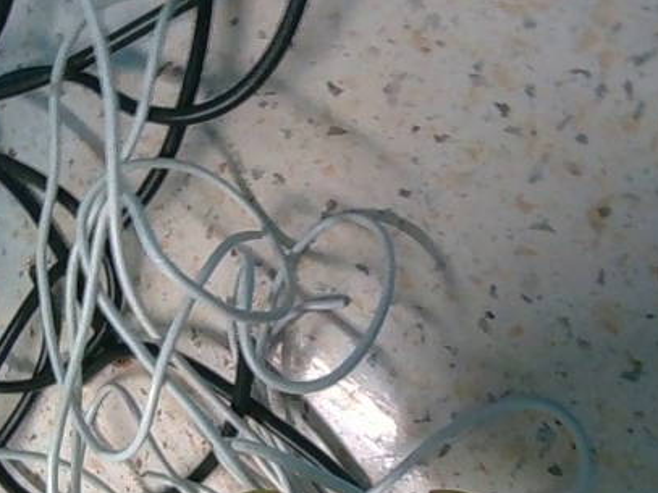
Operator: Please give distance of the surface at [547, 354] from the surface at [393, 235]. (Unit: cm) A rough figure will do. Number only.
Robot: 3
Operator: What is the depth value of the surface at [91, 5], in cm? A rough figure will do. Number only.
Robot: 13
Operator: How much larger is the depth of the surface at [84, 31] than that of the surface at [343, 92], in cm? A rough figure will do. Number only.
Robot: 3
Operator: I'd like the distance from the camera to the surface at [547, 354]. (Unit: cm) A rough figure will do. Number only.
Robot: 10
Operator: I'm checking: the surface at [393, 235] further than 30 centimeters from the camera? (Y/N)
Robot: N
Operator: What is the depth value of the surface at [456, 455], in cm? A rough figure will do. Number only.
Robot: 11
